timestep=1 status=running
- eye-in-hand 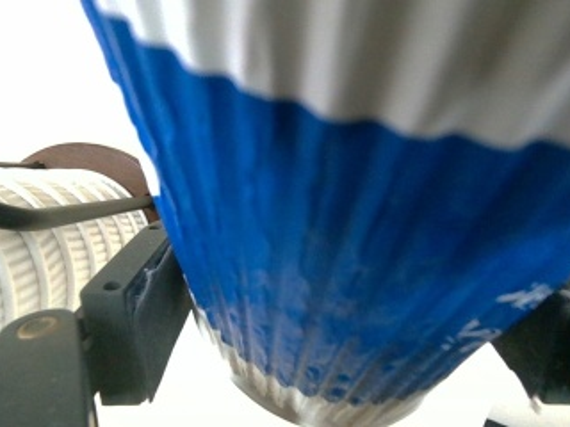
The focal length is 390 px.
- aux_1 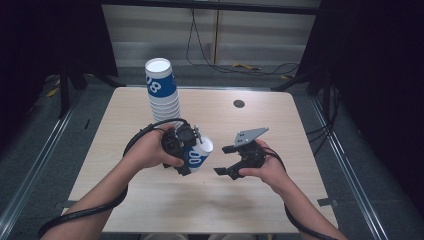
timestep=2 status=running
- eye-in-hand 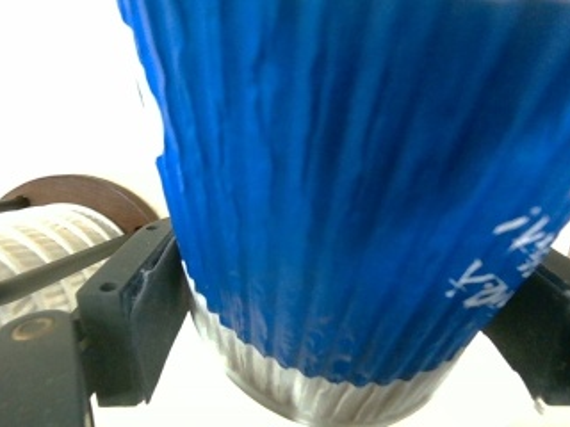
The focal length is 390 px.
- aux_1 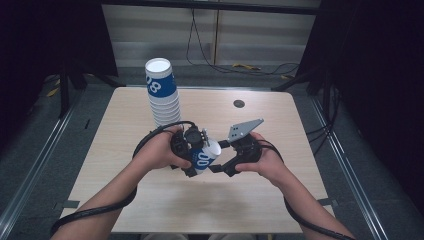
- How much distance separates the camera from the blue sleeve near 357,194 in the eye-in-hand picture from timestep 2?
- 4.4 centimetres
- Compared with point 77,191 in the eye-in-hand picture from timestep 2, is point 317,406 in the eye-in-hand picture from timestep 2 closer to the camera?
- yes
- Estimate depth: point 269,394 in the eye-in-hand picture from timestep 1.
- 7.9 centimetres
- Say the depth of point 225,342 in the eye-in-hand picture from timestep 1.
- 7.5 centimetres
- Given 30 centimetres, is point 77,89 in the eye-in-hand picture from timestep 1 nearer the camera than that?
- yes
